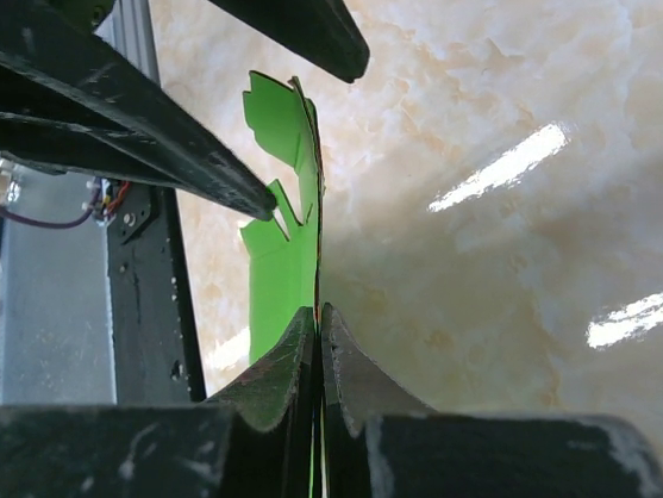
the surface at x=564, y=153 depth estimate ... 222 millimetres
farther object (the surface at x=89, y=256 | the surface at x=576, y=228) ... The surface at x=89, y=256
sensor-to-surface at x=426, y=255 distance ... 262 millimetres
distance the surface at x=589, y=471 to the surface at x=56, y=281 ... 701 millimetres
depth reading for the surface at x=74, y=306 ... 564 millimetres
real distance the surface at x=564, y=153 to the surface at x=576, y=228 ... 37 millimetres
less depth (the surface at x=589, y=471 vs the surface at x=56, y=281) ... The surface at x=589, y=471
